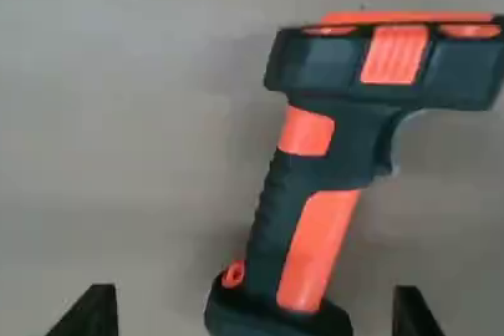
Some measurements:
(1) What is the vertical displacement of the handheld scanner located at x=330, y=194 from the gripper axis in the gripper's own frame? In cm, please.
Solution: Up: 1.8 cm
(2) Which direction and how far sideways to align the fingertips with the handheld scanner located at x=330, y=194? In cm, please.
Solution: Right: 2.8 cm
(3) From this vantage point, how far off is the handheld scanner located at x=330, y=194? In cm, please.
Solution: 21.4 cm
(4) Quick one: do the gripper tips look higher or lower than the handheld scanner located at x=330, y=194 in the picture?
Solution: Lower
